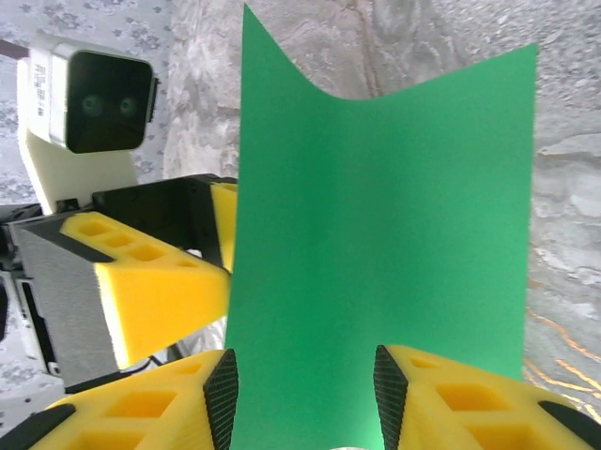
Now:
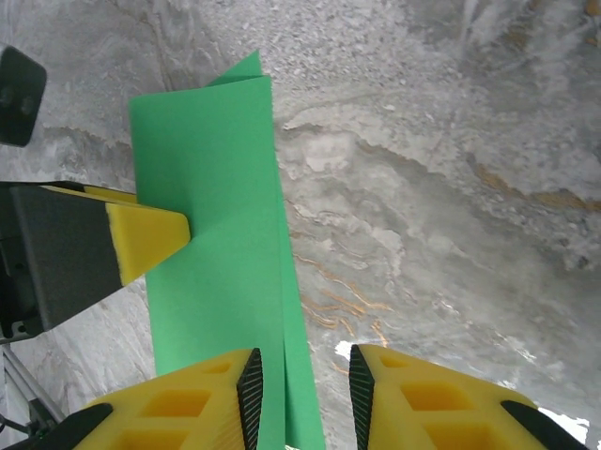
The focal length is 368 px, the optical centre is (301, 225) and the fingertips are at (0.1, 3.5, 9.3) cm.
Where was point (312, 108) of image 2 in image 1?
[597, 133]
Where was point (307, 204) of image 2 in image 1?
[559, 252]
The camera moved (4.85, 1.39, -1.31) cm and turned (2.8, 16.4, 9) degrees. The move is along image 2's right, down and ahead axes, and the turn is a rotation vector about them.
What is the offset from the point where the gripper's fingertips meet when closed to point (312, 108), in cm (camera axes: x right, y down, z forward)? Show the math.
Same point in image 1: (597, 133)
Lens distortion: small
With the camera's turn undone = (597, 133) rotated by (-2.8, -16.4, -9) degrees = (438, 134)
Disparity in x = 438 − 312 = 126 px
Pixels from centre = 438 − 301 = 137 px
Depth = (focal length × move right − pixels from centre × move ahead) ÷ disparity = (368 × 4.85 − 137 × (-1.31)) ÷ 126 = (1784.8 − (-179.47)) ÷ 126 = 1964.27 ÷ 126 = 15.6 cm
Right of the camera = (x − centre x) × depth ÷ focal length = (312 − 301) × 15.6 ÷ 368 = 0.5 cm
Down from the camera = (y − centre y) × depth ÷ focal length = (108 − 225) × 15.6 ÷ 368 = -5.0 cm
Offset = (right, down, depth) − fingertips = (0.5, -5.0, 15.6) − (0.1, 3.5, 9.3) = (0.4, -8.5, 6.3) cm
Would closing now pinch that exact spot? no
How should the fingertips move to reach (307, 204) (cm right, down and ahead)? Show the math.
Same point in image 1: (559, 252)
Lens distortion: small
With the camera's turn undone = (559, 252) rotated by (-2.8, -16.4, -9) degrees = (428, 238)
Disparity in x = 428 − 307 = 121 px
Pixels from centre = 428 − 301 = 127 px
Depth = (focal length × move right − pixels from centre × move ahead) ÷ disparity = (368 × 4.85 − 127 × (-1.31)) ÷ 121 = (1784.8 − (-166.37)) ÷ 121 = 1951.17 ÷ 121 = 16.1 cm
Right of the camera = (x − centre x) × depth ÷ focal length = (307 − 301) × 16.1 ÷ 368 = 0.3 cm
Down from the camera = (y − centre y) × depth ÷ focal length = (204 − 225) × 16.1 ÷ 368 = -0.9 cm
Offset = (right, down, depth) − fingertips = (0.3, -0.9, 16.1) − (0.1, 3.5, 9.3) = (0.2, -4.4, 6.8) cm
Would closing now pinch that exact spot? no
